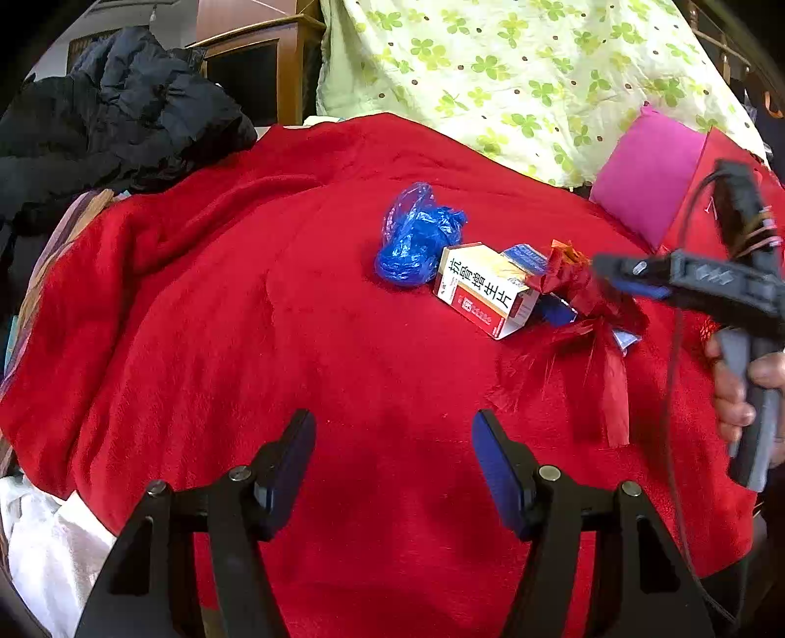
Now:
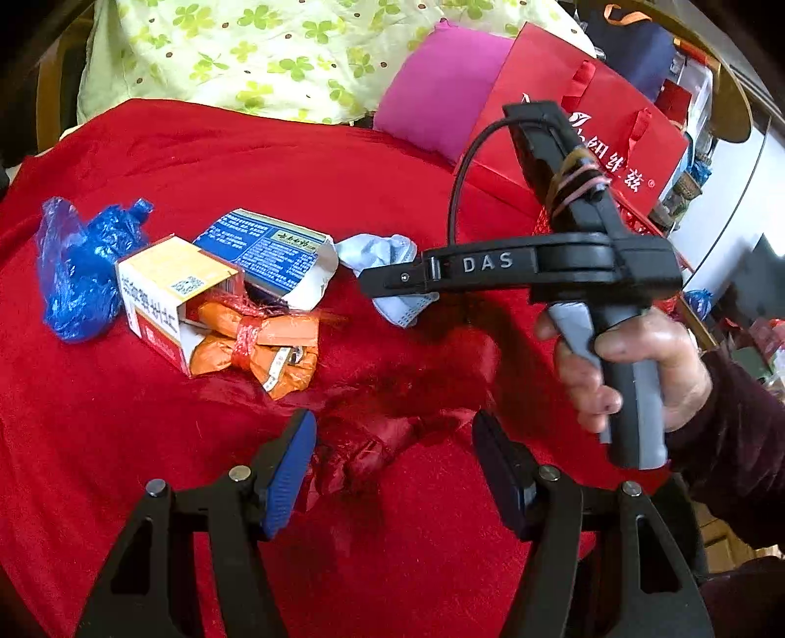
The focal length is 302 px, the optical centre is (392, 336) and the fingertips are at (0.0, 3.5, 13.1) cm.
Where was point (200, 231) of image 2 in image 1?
[501, 248]
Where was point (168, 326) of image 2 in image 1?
[500, 302]
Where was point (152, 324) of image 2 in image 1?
[476, 298]
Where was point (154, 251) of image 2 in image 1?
[475, 250]
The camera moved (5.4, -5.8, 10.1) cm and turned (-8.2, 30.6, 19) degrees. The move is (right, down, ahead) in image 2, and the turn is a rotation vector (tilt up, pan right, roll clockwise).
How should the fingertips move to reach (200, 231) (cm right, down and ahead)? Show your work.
Match in image 1: (501, 248)
Lens distortion: too large to triangulate
Estimated depth ≈ 21.1 cm
Right of the camera ≈ -16.5 cm
Down from the camera ≈ -9.1 cm
From the fingertips = (right, down, depth) - fingertips = (-16.5, -9.1, 21.1) - (0.0, 3.5, 13.1) = (-16.5, -12.6, 8.0) cm
Between the fingers? no
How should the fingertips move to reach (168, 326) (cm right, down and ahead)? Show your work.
Match in image 1: (500, 302)
Lens distortion: too large to triangulate
Estimated depth ≈ 11.8 cm
Right of the camera ≈ -11.0 cm
Down from the camera ≈ -0.5 cm
From the fingertips = (right, down, depth) - fingertips = (-11.0, -0.5, 11.8) - (0.0, 3.5, 13.1) = (-11.0, -4.0, -1.3) cm
Between the fingers? no
